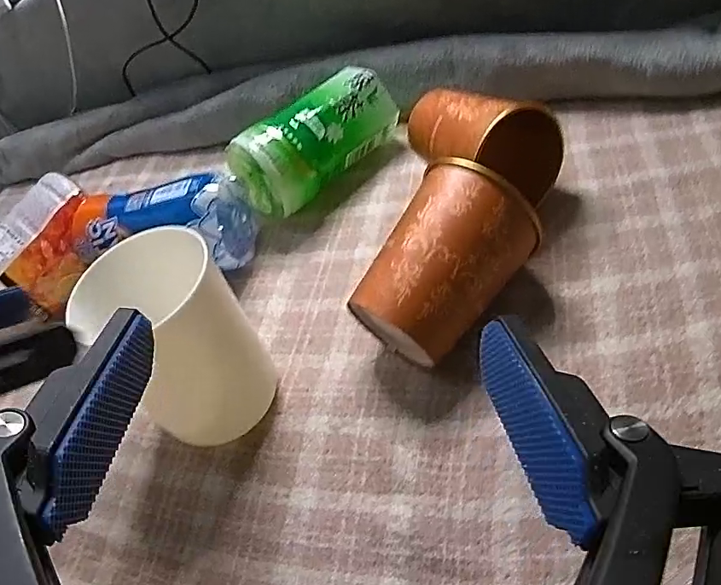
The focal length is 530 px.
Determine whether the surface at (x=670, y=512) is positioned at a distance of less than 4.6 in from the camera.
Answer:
yes
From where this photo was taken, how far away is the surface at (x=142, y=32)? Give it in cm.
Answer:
It's 41.7 cm away.
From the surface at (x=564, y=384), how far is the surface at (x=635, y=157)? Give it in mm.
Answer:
I get 272 mm.
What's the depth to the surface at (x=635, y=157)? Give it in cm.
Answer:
I'd estimate 30.0 cm.
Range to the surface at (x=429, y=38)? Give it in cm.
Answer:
Close to 38.3 cm.
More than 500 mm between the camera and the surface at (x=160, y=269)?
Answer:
no
